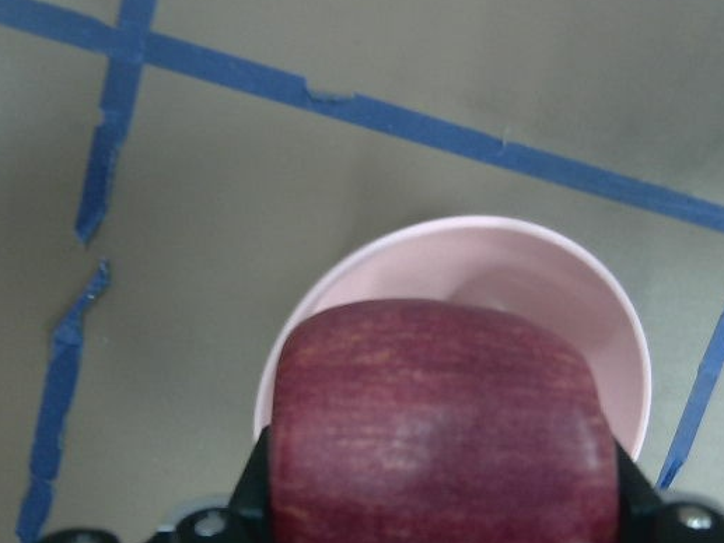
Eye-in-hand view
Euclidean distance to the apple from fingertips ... 40 millimeters
